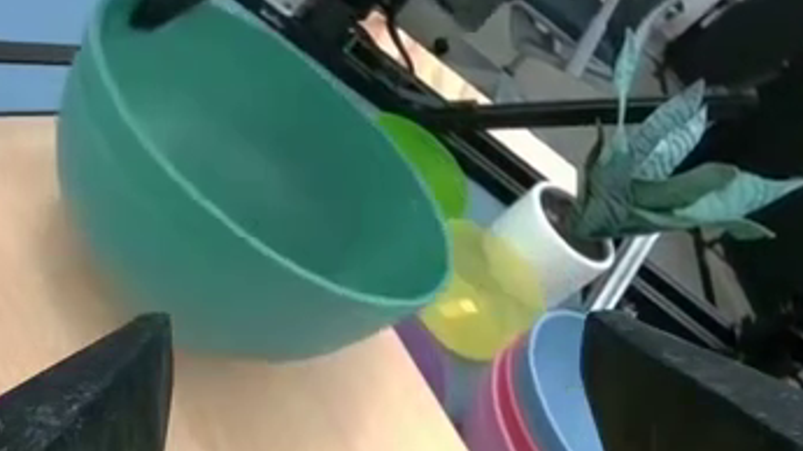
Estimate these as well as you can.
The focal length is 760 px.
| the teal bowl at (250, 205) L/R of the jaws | left |
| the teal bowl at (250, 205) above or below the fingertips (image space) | above |
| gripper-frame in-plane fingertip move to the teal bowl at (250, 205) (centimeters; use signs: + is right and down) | [-3.6, 4.7] |
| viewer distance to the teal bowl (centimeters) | 31.4 |
